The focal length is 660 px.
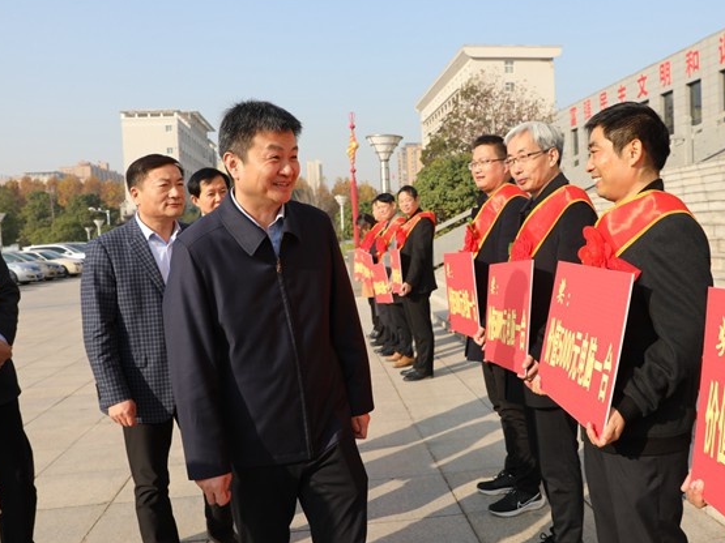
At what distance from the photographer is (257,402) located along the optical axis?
212cm

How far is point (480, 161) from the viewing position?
3991mm

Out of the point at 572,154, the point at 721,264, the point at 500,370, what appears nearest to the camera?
the point at 500,370

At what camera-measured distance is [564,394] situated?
2.19 metres

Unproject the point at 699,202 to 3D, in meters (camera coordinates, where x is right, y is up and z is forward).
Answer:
(5.91, 1.21, 11.17)

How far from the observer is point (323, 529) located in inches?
85.1

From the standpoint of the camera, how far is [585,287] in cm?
205

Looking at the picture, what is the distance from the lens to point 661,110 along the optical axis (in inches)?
1063

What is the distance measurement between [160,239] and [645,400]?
7.48 feet

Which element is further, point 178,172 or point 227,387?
point 178,172

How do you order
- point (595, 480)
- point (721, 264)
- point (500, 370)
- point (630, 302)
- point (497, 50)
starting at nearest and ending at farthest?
1. point (630, 302)
2. point (595, 480)
3. point (500, 370)
4. point (721, 264)
5. point (497, 50)

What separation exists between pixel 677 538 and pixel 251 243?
5.33 feet

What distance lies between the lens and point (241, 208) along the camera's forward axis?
2213 millimetres

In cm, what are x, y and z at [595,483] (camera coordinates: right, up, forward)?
(79, -72, 216)

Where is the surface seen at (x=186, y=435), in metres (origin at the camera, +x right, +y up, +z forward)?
(-0.54, -0.51, 2.10)

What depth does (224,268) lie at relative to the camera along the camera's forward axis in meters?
2.12

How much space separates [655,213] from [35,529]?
376cm

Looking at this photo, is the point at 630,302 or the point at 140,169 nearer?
the point at 630,302

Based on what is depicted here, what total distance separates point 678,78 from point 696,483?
28.5 m

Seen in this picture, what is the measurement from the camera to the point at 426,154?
35.1 m

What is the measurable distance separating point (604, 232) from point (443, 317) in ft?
28.0

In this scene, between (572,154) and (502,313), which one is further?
(572,154)

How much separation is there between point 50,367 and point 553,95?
76.0 metres
